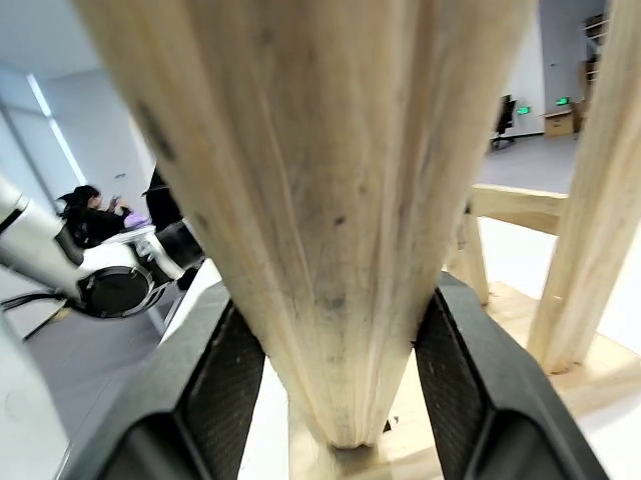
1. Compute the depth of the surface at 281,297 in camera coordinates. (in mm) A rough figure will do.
Somewhere near 62mm.
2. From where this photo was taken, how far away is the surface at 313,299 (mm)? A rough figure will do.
Somewhere near 61mm.
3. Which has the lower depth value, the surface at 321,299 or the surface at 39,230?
the surface at 321,299
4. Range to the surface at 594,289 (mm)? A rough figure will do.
177mm, roughly.
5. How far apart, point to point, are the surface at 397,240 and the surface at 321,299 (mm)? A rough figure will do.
It comes to 19mm.
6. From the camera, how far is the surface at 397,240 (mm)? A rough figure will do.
Around 54mm.
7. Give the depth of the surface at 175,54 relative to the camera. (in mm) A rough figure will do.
I'd estimate 35mm.
